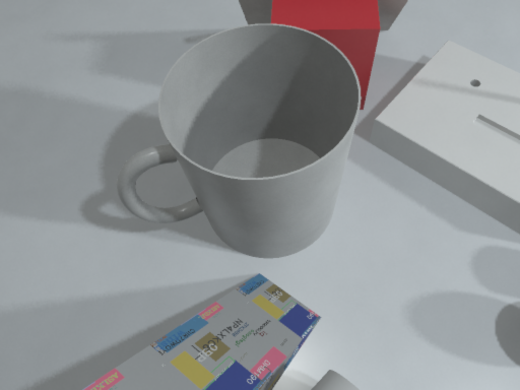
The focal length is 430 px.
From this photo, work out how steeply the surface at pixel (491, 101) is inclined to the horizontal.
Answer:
0°
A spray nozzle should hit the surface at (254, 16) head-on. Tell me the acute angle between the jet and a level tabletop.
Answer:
33°
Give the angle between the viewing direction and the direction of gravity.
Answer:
29°
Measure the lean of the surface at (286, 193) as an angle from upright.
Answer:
2°
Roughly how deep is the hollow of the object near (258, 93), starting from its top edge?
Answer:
10 cm
